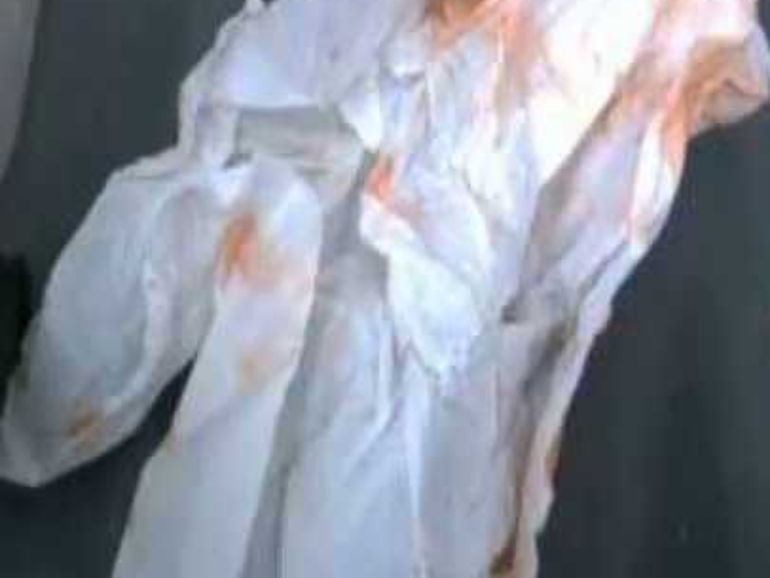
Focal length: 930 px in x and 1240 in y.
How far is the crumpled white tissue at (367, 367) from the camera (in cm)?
11.1
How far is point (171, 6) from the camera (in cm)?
14.4
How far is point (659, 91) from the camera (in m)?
0.13
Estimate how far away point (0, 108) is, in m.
0.12
